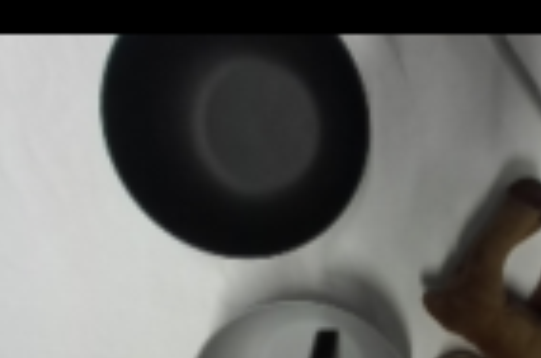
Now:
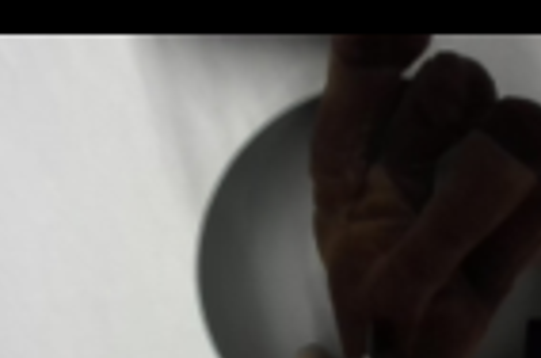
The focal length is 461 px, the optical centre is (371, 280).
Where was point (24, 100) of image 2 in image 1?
[69, 226]
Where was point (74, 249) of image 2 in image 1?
[88, 323]
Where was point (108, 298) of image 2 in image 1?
[107, 357]
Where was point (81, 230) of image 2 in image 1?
[96, 312]
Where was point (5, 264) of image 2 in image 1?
[36, 323]
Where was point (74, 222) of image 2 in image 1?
[91, 306]
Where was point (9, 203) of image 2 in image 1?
[46, 286]
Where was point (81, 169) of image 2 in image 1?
[103, 275]
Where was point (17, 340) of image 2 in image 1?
out of view
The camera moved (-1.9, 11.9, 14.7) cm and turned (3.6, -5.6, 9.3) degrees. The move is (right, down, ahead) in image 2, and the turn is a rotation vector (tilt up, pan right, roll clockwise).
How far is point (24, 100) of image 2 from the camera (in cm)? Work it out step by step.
Same point in image 1: (69, 226)
Lens distortion: small
With the camera's turn undone = (69, 226) rotated by (-3.6, 5.6, -9.3) degrees = (128, 300)
Disparity in y = 300 - 100 = 200 px
Pixels from centre = 300 - 280 = 20 px
Depth = (focal length * move down - pixels from centre * move ahead) / disparity = (461 * 11.9 - 20 * 14.7) / 200 = (5485.9 - 294) / 200 = 5191.9 / 200 = 26.0 cm
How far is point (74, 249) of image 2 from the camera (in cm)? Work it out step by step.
Same point in image 1: (88, 323)
Lens distortion: small
With the camera's turn undone = (88, 323) rotated by (-3.6, 5.6, -9.3) degrees = (156, 389)
Disparity in y = 389 - 249 = 140 px
Pixels from centre = 389 - 280 = 109 px
Depth = (focal length * move down - pixels from centre * move ahead) / disparity = (461 * 11.9 - 109 * 14.7) / 140 = (5485.9 - 1602.3) / 140 = 3883.6 / 140 = 27.7 cm
